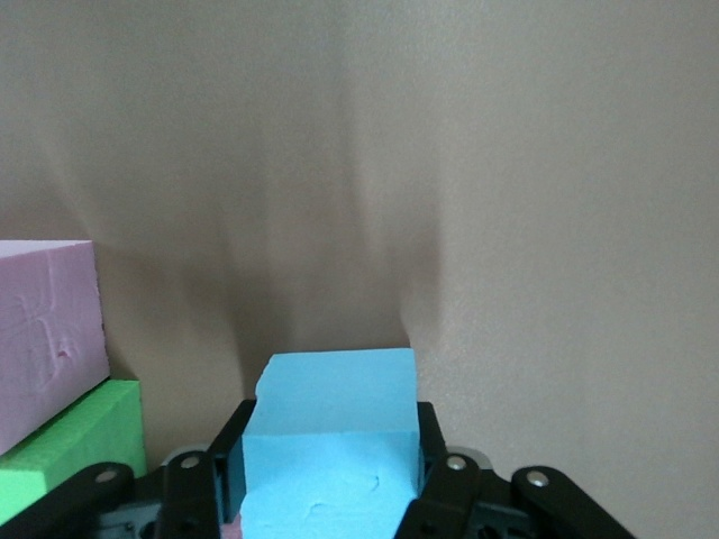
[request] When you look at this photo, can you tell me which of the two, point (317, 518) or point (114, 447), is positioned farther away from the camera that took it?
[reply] Point (114, 447)
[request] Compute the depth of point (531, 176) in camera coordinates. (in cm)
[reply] 17.0 centimetres
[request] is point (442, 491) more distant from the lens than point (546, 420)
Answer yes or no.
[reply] No
